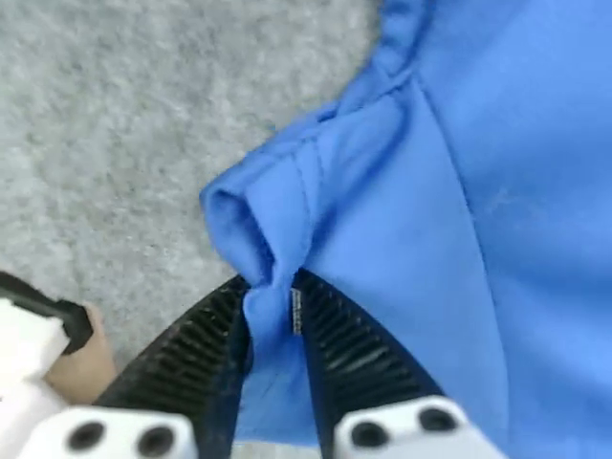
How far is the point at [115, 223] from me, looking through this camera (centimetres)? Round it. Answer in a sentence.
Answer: The distance from the camera to the point at [115, 223] comes out to 12 centimetres.
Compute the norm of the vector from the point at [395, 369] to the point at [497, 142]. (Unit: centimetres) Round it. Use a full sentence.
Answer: The segment joining the point at [395, 369] and the point at [497, 142] has a length of 6 centimetres.
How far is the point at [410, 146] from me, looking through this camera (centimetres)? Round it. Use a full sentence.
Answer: The photo places the point at [410, 146] at a depth of 10 centimetres.
